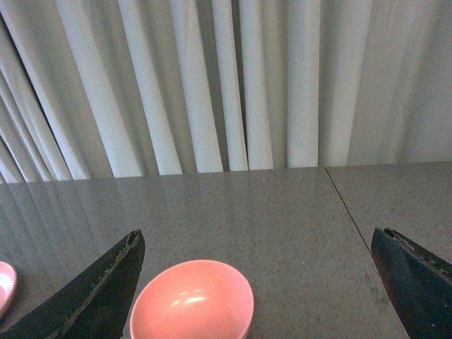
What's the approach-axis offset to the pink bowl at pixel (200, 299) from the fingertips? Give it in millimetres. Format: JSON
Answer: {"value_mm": 159}
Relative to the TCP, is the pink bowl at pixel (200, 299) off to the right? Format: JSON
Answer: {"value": false}
